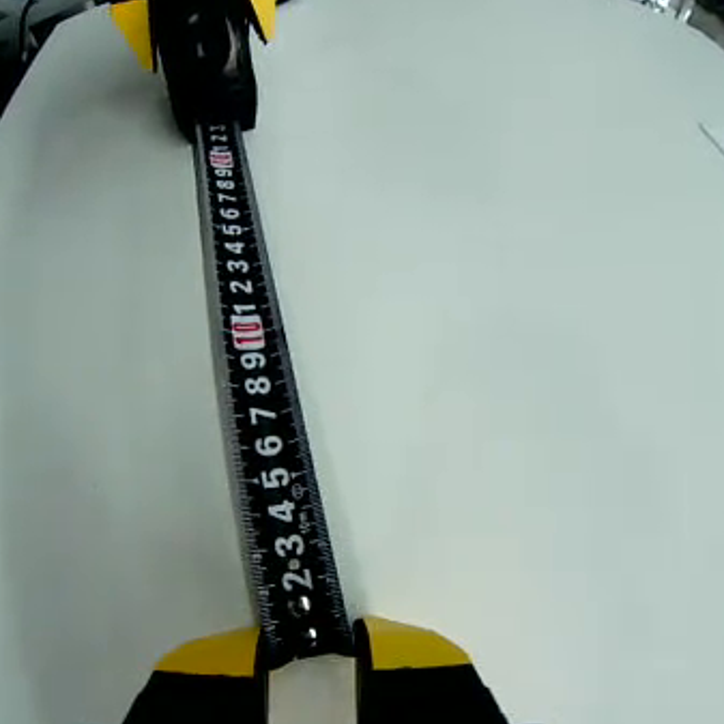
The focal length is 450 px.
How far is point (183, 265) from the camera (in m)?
0.174
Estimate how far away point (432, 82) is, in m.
0.220
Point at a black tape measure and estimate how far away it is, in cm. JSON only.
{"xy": [288, 551], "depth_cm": 12.1}
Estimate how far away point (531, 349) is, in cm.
15.5
